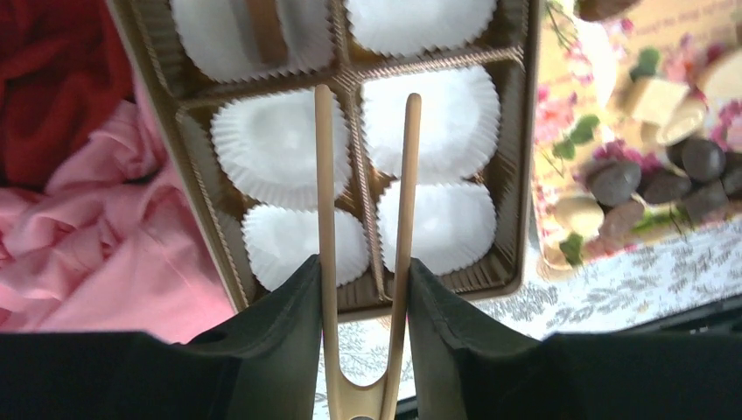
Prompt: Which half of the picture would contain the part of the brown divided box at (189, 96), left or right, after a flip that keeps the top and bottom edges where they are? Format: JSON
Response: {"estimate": "right"}

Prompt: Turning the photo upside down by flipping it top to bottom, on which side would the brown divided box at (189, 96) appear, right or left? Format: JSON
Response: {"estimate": "left"}

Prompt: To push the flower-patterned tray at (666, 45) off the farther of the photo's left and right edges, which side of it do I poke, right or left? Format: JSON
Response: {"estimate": "right"}

